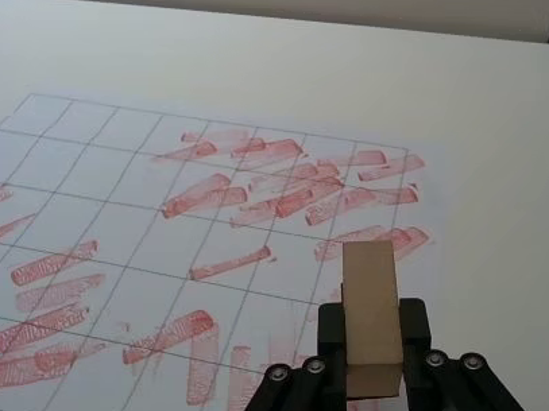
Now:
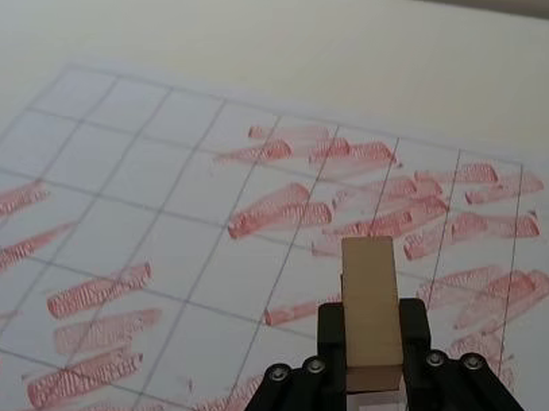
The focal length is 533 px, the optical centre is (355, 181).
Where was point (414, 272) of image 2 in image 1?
[313, 234]
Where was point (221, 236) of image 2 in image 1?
[156, 217]
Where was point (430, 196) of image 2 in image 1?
[329, 176]
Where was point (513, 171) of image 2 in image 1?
[399, 155]
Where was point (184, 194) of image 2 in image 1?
[126, 187]
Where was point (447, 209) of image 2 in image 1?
[342, 186]
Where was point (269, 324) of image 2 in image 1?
[193, 279]
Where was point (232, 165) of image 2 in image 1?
[167, 162]
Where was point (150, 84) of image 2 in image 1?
[99, 104]
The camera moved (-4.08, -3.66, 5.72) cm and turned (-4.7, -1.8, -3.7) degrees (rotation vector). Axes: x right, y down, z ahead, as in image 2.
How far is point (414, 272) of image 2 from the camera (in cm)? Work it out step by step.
Match in image 1: (313, 234)
Lens distortion: small
Without the rotation = (313, 234) rotated by (4.7, 1.8, 3.7) degrees = (328, 188)
Parallax in x = 328 − 414 = -86 px
Pixels from centre = 328 − 355 = -27 px
Depth = (focal length × move right − pixels from centre × move ahead) / parallax = (533 × (-4.08) − (-27) × 5.72) / (-86) = (-2174.64 − (-154.44)) / (-86) = -2020.2 / (-86) = 23.5 cm
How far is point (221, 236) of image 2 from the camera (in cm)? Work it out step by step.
Match in image 1: (156, 217)
Lens distortion: small
Without the rotation = (156, 217) rotated by (4.7, 1.8, 3.7) degrees = (175, 161)
Parallax in y = 161 − 236 = -75 px
Pixels from centre = 161 − 181 = -20 px
Depth = (focal length × move down − pixels from centre × move ahead) / parallax = (533 × (-3.66) − (-20) × 5.72) / (-75) = (-1950.78 − (-114.4)) / (-75) = -1836.38 / (-75) = 24.5 cm
